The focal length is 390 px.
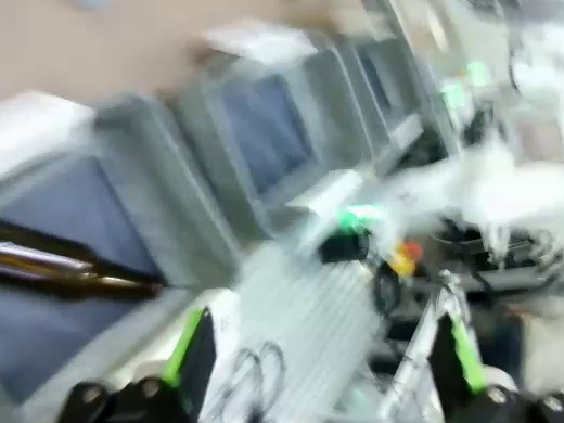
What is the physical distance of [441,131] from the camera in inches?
67.23

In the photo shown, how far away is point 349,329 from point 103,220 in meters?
0.692

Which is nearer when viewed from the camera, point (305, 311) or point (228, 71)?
point (228, 71)

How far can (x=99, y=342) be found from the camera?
0.354 m

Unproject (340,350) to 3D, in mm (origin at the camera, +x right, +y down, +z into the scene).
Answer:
(135, 327, 878)

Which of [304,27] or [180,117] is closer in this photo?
[180,117]

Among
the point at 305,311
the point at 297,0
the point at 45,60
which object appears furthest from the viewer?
the point at 305,311

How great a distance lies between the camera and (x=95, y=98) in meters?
0.402

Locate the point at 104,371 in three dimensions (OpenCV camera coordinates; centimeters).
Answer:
(-16.8, 14.8, 32.3)

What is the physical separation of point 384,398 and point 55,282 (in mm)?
773

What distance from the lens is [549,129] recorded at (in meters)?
2.075

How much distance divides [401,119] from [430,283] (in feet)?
1.703

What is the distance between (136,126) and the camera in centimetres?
38.0

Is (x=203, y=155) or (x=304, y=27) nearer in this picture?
(x=203, y=155)

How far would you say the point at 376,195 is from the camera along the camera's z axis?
3.055 ft

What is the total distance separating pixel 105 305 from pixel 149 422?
0.330 m

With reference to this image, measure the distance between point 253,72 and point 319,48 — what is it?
12.8cm

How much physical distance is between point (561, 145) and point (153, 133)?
101.98 inches

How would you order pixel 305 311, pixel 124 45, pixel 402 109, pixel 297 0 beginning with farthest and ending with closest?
1. pixel 402 109
2. pixel 305 311
3. pixel 297 0
4. pixel 124 45

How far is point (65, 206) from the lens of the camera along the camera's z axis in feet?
1.183

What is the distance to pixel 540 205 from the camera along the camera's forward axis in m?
0.647

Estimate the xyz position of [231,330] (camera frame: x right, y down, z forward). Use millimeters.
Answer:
(-52, 120, 386)

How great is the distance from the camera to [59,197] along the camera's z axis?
1.167ft
